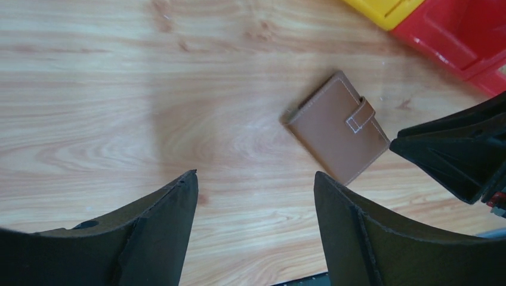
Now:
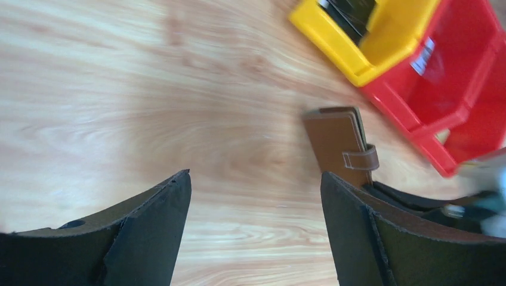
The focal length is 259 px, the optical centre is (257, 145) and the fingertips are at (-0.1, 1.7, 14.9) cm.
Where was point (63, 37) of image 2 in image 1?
[50, 51]
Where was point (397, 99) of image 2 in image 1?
[442, 34]
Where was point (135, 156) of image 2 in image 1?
[154, 159]
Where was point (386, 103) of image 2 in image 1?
[428, 43]
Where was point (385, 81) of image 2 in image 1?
[425, 15]
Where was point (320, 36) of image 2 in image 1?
out of view
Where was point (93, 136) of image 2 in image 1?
[108, 147]
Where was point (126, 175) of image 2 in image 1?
[149, 180]
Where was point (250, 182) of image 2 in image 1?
[280, 163]
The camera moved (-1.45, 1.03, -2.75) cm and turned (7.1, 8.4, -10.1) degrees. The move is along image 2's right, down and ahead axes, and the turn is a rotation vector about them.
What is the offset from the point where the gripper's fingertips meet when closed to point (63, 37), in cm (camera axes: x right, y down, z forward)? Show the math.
Match in image 1: (50, 51)
Lens distortion: small
Corrected for the turn = (50, 51) rotated by (-7.1, -8.4, 10.1) degrees = (12, 35)
Disparity in x = 12 - 63 = -51 px
Pixels from centre = 12 - 257 = -245 px
Depth = (focal length * move right - pixels from centre * move ahead) / disparity = (259 * (-1.45) - (-245) * (-2.75)) / (-51) = (-375.55 - 673.75) / (-51) = -1049.3 / (-51) = 20.6 cm
Right of the camera: about -15.7 cm
Down from the camera: about -8.8 cm
Offset = (right, down, depth) - fingertips = (-15.7, -8.8, 20.6) - (-0.1, 1.7, 14.9) = (-15.6, -10.5, 5.7) cm
Between the fingers? no
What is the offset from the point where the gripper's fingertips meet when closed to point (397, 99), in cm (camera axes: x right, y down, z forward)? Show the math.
Match in image 1: (442, 34)
Lens distortion: small
Corrected for the turn = (442, 34) rotated by (-7.1, -8.4, 10.1) degrees = (396, 104)
Disparity in y = 104 - 99 = 5 px, too small to triangulate
Estimated depth: about 31.8 cm
Right of the camera: about 17.3 cm
Down from the camera: about -5.8 cm
Offset = (right, down, depth) - fingertips = (17.3, -5.8, 31.8) - (-0.1, 1.7, 14.9) = (17.4, -7.5, 16.9) cm
Between the fingers? no
